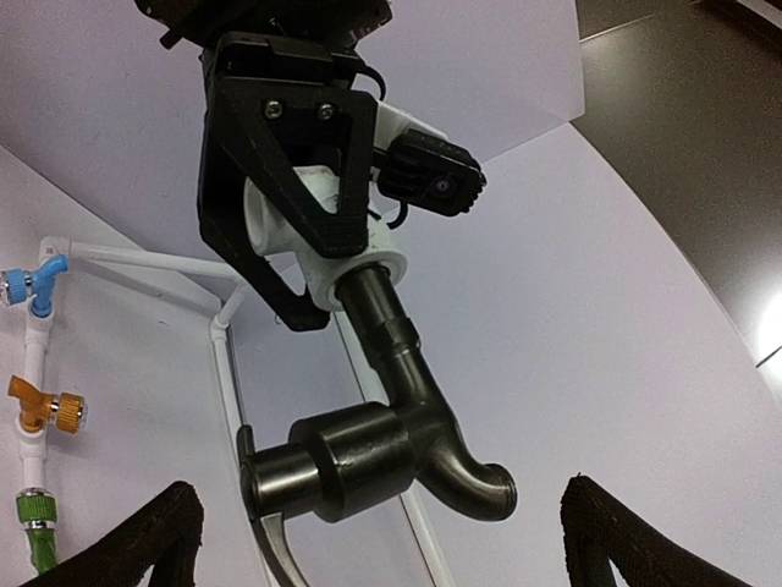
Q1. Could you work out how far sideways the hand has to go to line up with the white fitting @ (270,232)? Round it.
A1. left 4 cm

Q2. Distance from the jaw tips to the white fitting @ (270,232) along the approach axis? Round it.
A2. 8 cm

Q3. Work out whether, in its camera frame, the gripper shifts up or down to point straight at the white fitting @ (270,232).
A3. up

